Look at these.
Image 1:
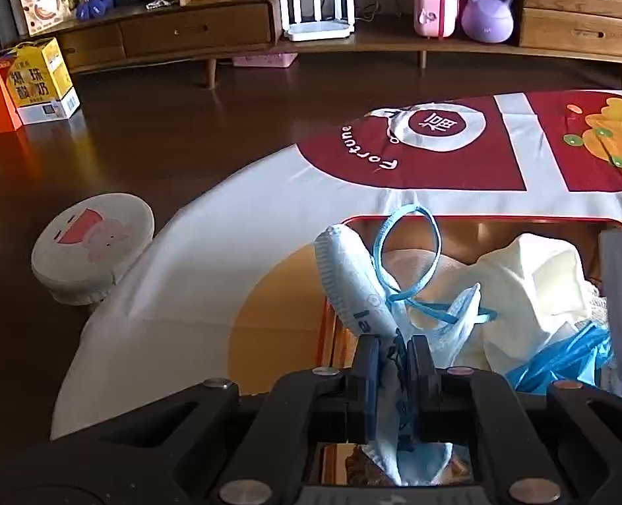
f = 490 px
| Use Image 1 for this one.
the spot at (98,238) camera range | 89.3 cm |
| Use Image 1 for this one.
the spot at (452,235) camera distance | 29.1 cm |
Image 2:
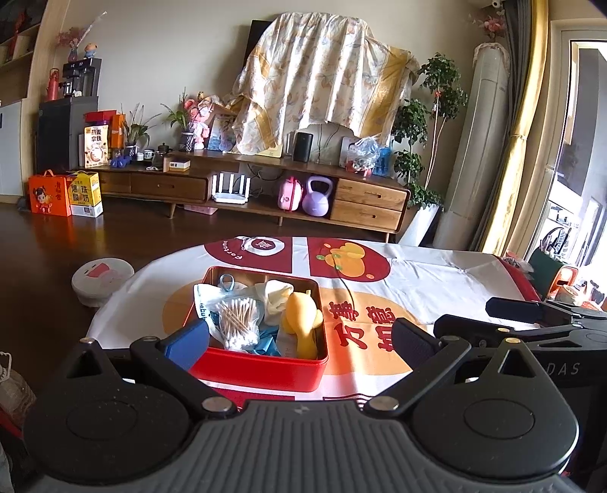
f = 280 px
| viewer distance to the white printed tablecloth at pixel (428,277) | 68.8 cm |
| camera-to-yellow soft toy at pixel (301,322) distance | 36.7 cm |
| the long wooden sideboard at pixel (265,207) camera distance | 190.9 cm |
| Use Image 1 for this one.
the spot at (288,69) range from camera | 181.9 cm |
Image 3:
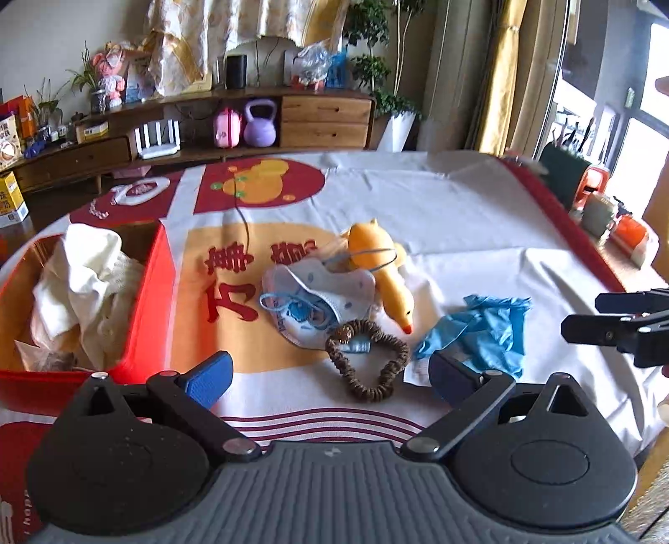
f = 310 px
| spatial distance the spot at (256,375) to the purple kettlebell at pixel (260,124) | 157.2 cm |
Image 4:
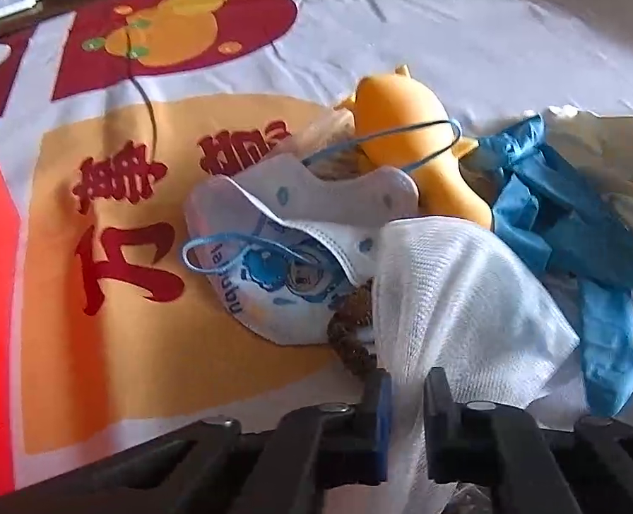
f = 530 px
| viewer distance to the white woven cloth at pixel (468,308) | 16.4 cm |
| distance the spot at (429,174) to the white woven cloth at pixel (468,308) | 7.5 cm |
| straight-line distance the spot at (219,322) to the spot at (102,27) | 35.3 cm |
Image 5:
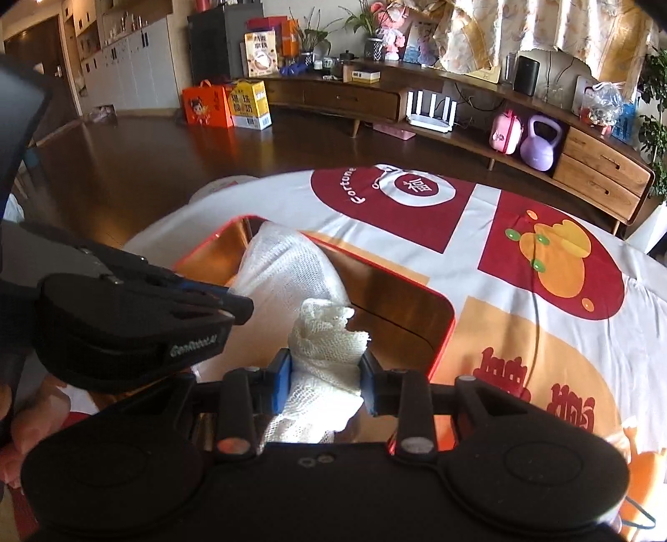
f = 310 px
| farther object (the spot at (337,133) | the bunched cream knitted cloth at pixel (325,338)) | the spot at (337,133) |
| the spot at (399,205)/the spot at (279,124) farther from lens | the spot at (279,124) |
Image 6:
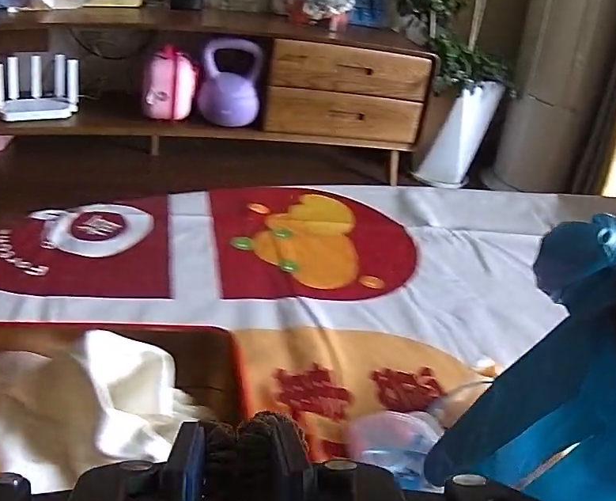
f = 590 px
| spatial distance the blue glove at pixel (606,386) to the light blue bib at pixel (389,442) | 20.7 cm |
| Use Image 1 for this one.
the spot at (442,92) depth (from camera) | 155.6 cm |
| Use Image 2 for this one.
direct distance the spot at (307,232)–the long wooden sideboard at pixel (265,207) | 33.6 cm |
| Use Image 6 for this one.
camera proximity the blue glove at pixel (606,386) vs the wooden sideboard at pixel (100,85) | the blue glove |
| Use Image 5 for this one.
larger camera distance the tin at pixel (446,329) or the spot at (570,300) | the spot at (570,300) |
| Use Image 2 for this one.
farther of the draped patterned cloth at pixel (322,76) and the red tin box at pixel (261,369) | the draped patterned cloth |
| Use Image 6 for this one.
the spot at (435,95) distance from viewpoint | 184.3 cm |
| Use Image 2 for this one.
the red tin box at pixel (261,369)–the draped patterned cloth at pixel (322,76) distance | 192.9 cm |
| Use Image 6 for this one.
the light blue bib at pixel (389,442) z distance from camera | 35.3 cm |
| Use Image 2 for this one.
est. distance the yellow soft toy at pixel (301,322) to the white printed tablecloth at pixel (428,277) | 46.3 cm |
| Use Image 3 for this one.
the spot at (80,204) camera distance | 132.1 cm |
